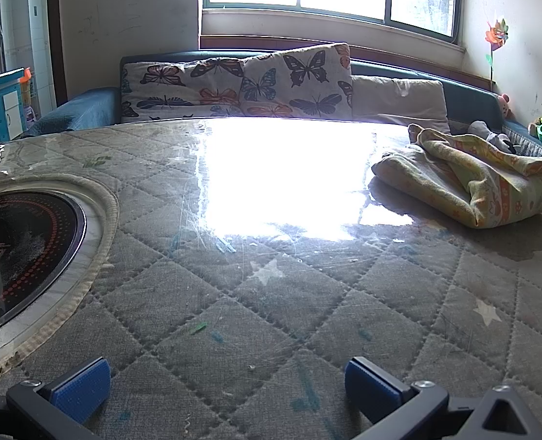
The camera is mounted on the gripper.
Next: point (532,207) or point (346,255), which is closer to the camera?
point (346,255)
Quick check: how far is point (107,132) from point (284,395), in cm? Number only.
48.4
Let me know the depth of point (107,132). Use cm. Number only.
50.2
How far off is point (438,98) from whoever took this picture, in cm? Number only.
188.4
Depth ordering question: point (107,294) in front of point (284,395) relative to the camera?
Nope.
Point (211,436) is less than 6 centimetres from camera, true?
Nope.
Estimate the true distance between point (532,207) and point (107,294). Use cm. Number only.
43.9
